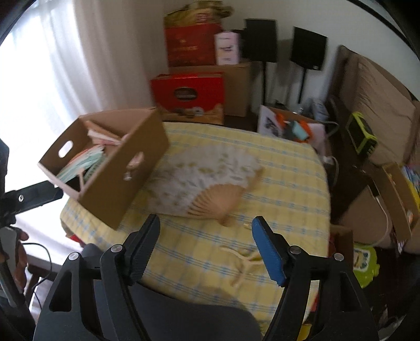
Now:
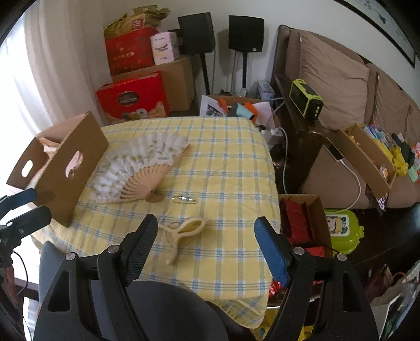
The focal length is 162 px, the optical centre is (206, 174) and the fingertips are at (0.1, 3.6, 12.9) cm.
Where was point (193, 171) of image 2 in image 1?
[264, 198]
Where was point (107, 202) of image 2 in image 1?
[171, 214]
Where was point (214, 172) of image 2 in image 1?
[283, 203]
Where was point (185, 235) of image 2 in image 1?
[256, 263]
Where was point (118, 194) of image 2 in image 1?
[184, 208]
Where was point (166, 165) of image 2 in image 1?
[239, 186]
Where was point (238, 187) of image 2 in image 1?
[303, 222]
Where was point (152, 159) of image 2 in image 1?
[225, 177]
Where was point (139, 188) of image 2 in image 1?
[209, 206]
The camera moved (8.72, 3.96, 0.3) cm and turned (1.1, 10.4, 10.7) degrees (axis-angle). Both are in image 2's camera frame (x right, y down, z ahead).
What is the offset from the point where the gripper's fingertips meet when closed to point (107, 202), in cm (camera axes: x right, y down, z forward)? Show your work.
In image 1: (171, 214)
Lens distortion: too large to triangulate
Depth ~ 25.6 cm
Right of the camera ~ -18.3 cm
Down from the camera ~ 5.2 cm
Offset = (right, down, depth) - fingertips = (-18.3, 5.2, 25.6) - (0.1, 3.6, 12.9) = (-18.4, 1.6, 12.7) cm
Would closing now pinch that exact spot? no
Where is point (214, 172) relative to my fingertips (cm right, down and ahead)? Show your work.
In image 1: (283, 203)
Lens distortion: too large to triangulate
Depth ~ 29.2 cm
Right of the camera ~ 1.5 cm
Down from the camera ~ -0.2 cm
Offset = (right, down, depth) - fingertips = (1.5, -0.2, 29.2) - (0.1, 3.6, 12.9) = (1.4, -3.8, 16.3) cm
Would closing now pinch that exact spot? no
